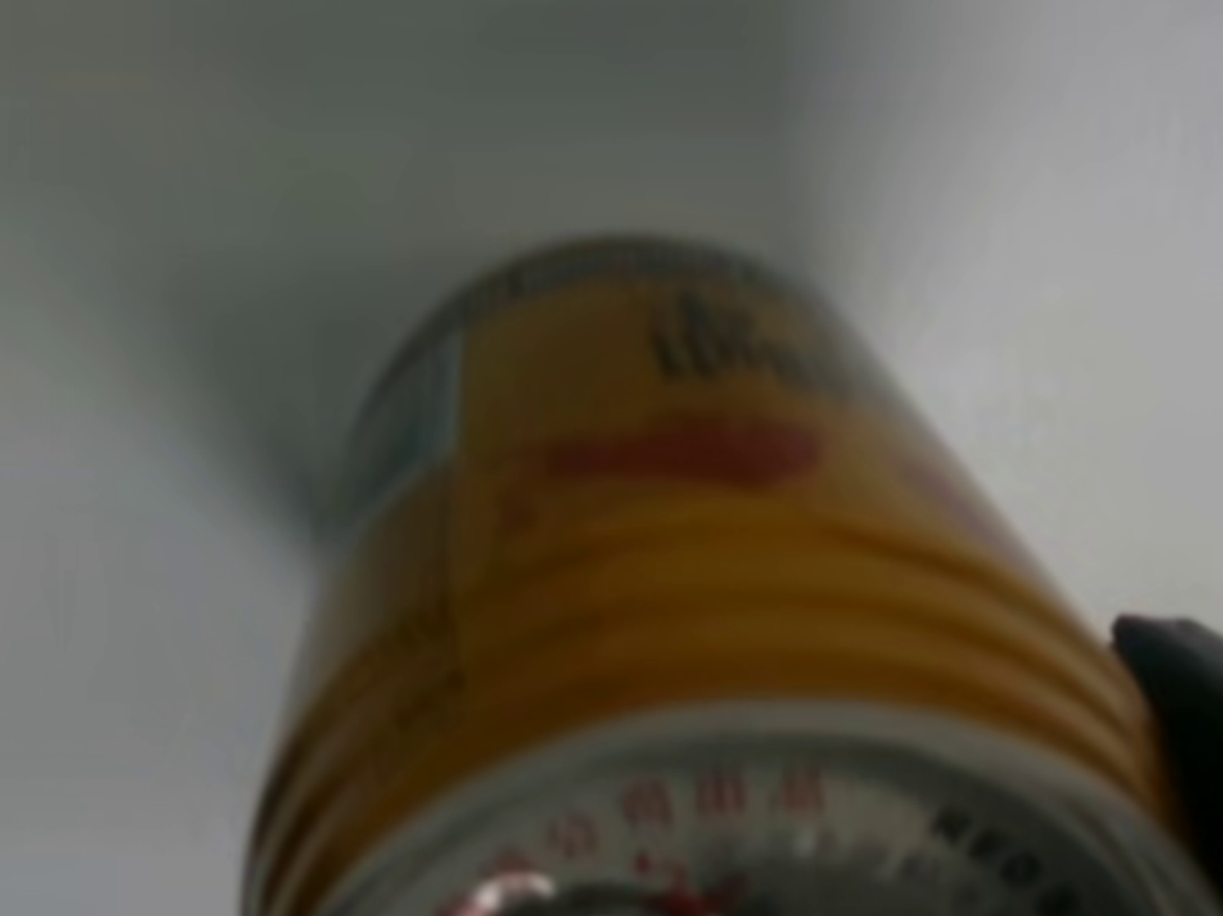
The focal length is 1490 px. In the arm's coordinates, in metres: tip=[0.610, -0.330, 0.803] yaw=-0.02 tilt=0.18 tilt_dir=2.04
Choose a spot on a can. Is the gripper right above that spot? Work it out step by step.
Can: pixel (659, 745)
Where the gripper would land: (516, 500)
Offset right in the image: about 0.009 m
Offset up in the image: about 0.017 m (as if seen from straight overhead; perspective puts the point's pixel below the landing spot)
Image right, in the arm's axes = (cos(yaw), sin(yaw)) = (cos(-0.02), sin(-0.02)) = (1.000, -0.020)
Image up, in the arm's axes = (-sin(yaw), cos(yaw)) = (0.020, 1.000)
Move = offset right * image right + offset up * image up = 0.009 * (1.000, -0.020) + 0.017 * (0.020, 1.000) = (0.009, 0.017) m
Goal = tip + move = (0.610, -0.330) + (0.009, 0.017) = (0.619, -0.313) m
Distance to move = sqrt(0.009^2 + 0.017^2) = 0.019 m
Lined up (within 0.02 m)? 0.019 < 0.02, so yes
